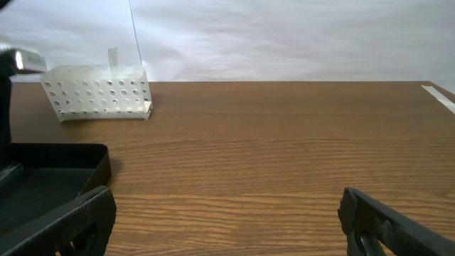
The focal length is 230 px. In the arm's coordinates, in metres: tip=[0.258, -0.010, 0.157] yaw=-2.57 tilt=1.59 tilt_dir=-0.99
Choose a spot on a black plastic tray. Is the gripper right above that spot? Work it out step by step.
Black plastic tray: pixel (53, 150)
Going straight down, the gripper lands: below the image
Offset right in the image ≈ -0.265 m
Offset up in the image ≈ 0.179 m
Image right, in the arm's axes = (cos(yaw), sin(yaw)) = (cos(-2.57), sin(-2.57)) = (-0.841, -0.541)
Image up, in the arm's axes = (-sin(yaw), cos(yaw)) = (0.541, -0.841)
Move = offset right × image right + offset up × image up = -0.265 × (-0.841, -0.541) + 0.179 × (0.541, -0.841) = (0.320, -0.007) m
Target = tip + move = (0.258, -0.010) + (0.320, -0.007) = (0.578, -0.017) m
Distance to move = √(0.320² + (-0.007)²) = 0.320 m
Lined up (within 0.02 m)? 0.320 ≥ 0.02, so no
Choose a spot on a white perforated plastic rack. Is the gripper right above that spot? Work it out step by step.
White perforated plastic rack: pixel (97, 94)
Going straight down, the gripper lands: below the image
Offset right in the image ≈ -0.270 m
Offset up in the image ≈ 0.319 m
Image right, in the arm's axes = (cos(yaw), sin(yaw)) = (cos(-2.57), sin(-2.57)) = (-0.841, -0.541)
Image up, in the arm's axes = (-sin(yaw), cos(yaw)) = (0.541, -0.841)
Move = offset right × image right + offset up × image up = -0.270 × (-0.841, -0.541) + 0.319 × (0.541, -0.841) = (0.400, -0.122) m
Target = tip + move = (0.258, -0.010) + (0.400, -0.122) = (0.658, -0.132) m
Distance to move = √(0.400² + (-0.122)²) = 0.418 m
Lined up (within 0.02 m)? 0.418 ≥ 0.02, so no
